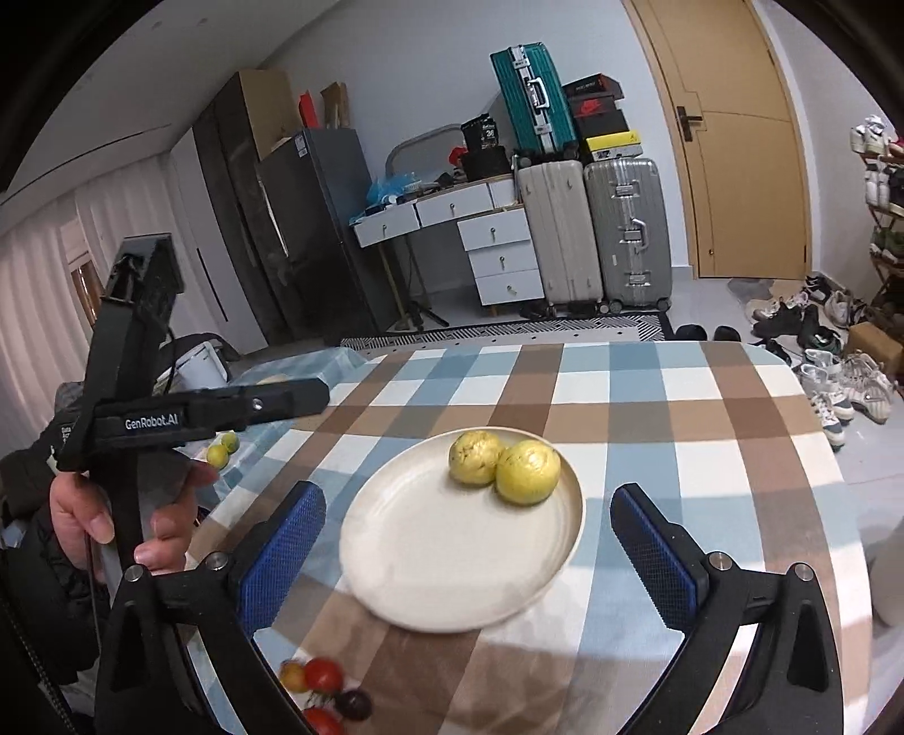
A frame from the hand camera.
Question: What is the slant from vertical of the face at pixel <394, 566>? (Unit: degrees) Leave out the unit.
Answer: 86

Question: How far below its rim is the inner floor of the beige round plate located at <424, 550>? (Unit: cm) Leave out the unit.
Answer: 2.2

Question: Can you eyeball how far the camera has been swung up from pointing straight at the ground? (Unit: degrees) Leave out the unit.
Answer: 64

